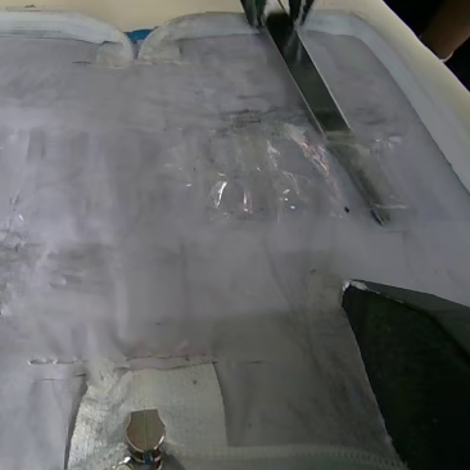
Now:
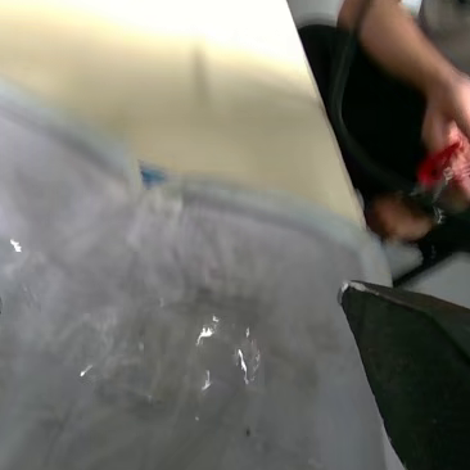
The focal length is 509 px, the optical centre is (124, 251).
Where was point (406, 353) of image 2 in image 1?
on the gripper
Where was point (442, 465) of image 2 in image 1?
on the gripper
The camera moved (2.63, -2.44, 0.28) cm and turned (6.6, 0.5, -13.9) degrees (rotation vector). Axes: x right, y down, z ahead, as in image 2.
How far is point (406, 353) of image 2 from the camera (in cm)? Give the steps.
In image 1: it moves with the camera, so can't triangulate
Estimated depth ≈ 8.0 cm
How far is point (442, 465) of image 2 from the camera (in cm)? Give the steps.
In image 1: it moves with the camera, so can't triangulate
Estimated depth ≈ 7.0 cm
